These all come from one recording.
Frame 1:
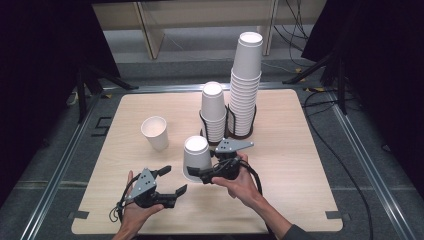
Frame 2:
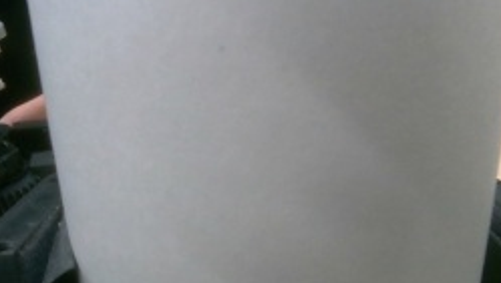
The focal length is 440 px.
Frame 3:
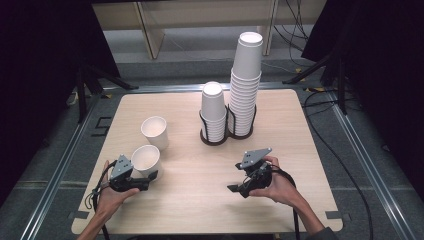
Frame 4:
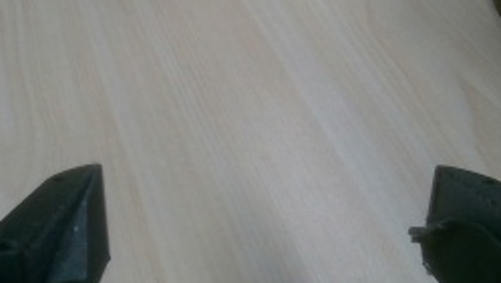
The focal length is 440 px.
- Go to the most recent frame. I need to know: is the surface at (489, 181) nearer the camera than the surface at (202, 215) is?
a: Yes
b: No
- a: Yes
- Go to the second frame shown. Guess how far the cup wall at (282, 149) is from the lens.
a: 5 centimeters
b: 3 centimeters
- a: 5 centimeters
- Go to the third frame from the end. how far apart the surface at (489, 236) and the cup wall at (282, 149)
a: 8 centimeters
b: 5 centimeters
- b: 5 centimeters
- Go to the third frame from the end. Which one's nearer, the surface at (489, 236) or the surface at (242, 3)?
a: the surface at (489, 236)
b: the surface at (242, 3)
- b: the surface at (242, 3)
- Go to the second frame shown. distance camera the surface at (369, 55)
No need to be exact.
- 5 centimeters.
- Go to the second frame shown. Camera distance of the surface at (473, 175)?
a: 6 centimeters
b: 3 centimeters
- a: 6 centimeters
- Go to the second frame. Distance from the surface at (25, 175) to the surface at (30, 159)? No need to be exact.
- 1 centimeter.
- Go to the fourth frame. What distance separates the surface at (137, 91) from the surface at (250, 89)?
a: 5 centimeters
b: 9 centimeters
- a: 5 centimeters
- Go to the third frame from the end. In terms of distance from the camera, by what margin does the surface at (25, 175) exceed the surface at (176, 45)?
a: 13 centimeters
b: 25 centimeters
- a: 13 centimeters
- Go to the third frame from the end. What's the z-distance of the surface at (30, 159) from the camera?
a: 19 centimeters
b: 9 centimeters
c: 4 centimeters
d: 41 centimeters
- a: 19 centimeters
